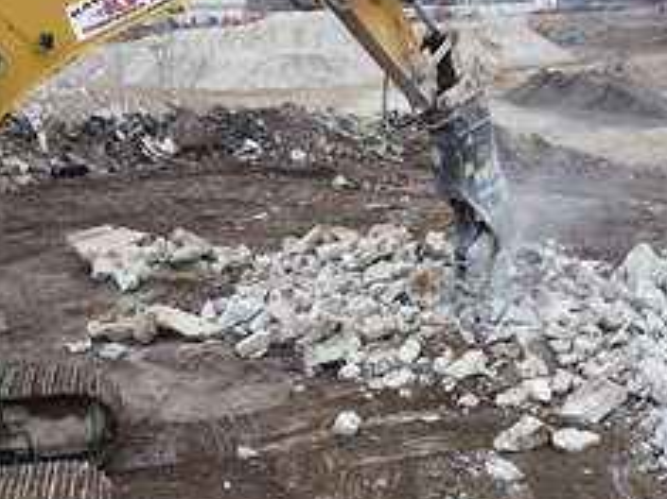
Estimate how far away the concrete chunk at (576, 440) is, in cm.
898.4
